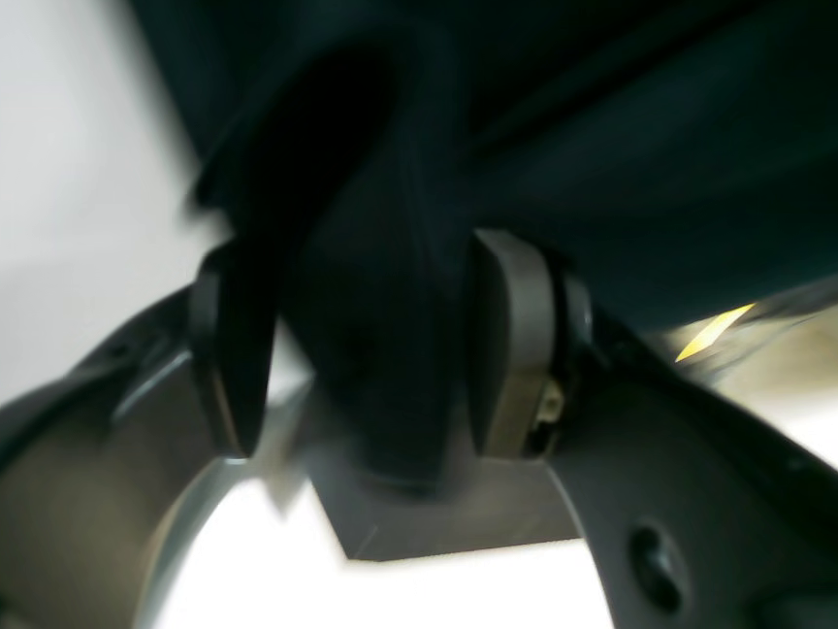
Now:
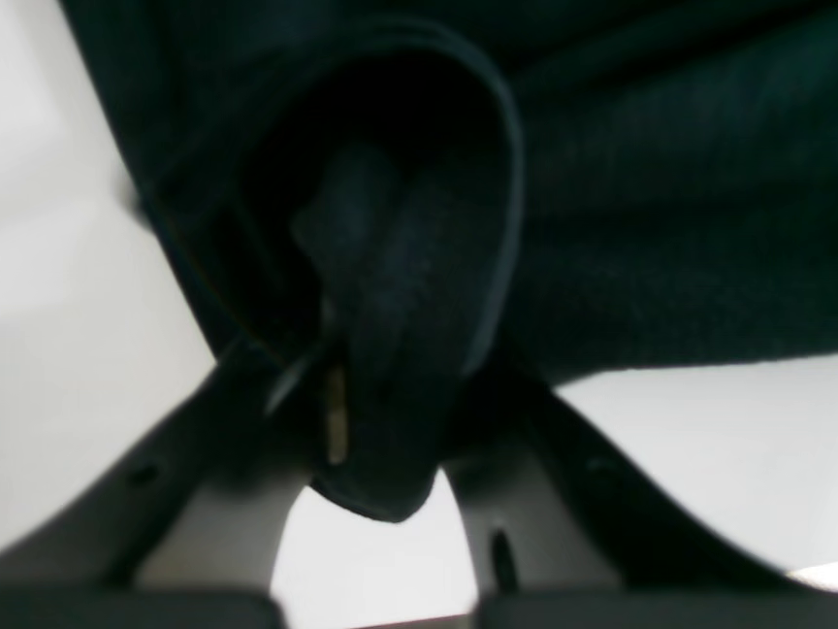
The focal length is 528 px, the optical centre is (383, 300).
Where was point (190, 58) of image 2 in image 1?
moved
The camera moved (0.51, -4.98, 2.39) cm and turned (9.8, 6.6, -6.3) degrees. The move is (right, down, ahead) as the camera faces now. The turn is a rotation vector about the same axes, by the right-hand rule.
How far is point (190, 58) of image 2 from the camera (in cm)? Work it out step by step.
In image 1: it moved, so can't triangulate
Estimated depth ≈ 10.1 cm
